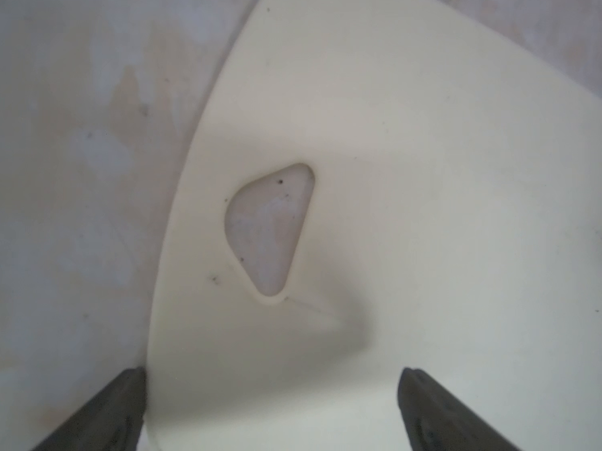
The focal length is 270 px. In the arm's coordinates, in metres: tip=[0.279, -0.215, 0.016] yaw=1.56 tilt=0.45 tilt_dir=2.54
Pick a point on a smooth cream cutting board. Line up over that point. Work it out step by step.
Smooth cream cutting board: pixel (466, 267)
Going straight down, the gripper lands at: (261, 369)
Error right in the picture ≈ 0.085 m
Error up in the picture ≈ 0.029 m
Picture right, in the arm's axes = (cos(yaw), sin(yaw)) = (cos(1.56), sin(1.56)) = (0.011, 1.000)
Picture up, in the arm's axes = (-sin(yaw), cos(yaw)) = (-1.000, 0.011)
Move = error right · picture right + error up · picture up = 0.085 · (0.011, 1.000) + 0.029 · (-1.000, 0.011) = (-0.028, 0.085) m
Target = tip + move = (0.279, -0.215) + (-0.028, 0.085) = (0.251, -0.130) m
Distance to move = √((-0.028)² + 0.085²) = 0.089 m
Already lined up (within 0.02 m)? 0.089 ≥ 0.02, so no
